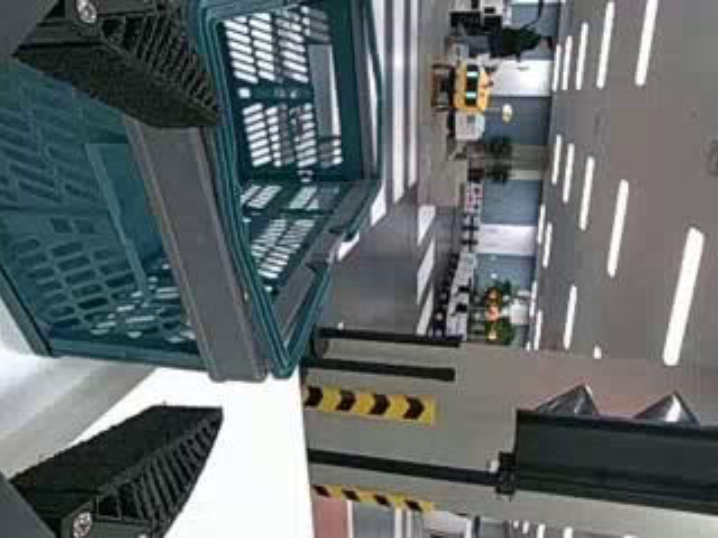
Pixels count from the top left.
Query: Tell me how far into the scene the spot at pixel (52, 218) sits, measured from the camera.
(A) 0.45 meters
(B) 0.27 meters
Result: (B) 0.27 meters
Query: please estimate depth for the spot at pixel (633, 297)
(A) 0.50 meters
(B) 1.08 meters
(C) 2.35 meters
(D) 5.12 meters
Result: (D) 5.12 meters
Query: Would you say the spot at pixel (43, 431) is behind the spot at pixel (526, 460), depth-wise, from the camera's view?
(A) Yes
(B) No
Result: (B) No
Query: The spot at pixel (676, 321) further away than the spot at pixel (696, 492)?
(A) Yes
(B) No
Result: (A) Yes
Query: Camera distance of the spot at pixel (624, 431)?
(A) 0.75 meters
(B) 3.58 meters
(C) 0.35 meters
(D) 1.64 meters
Result: (D) 1.64 meters
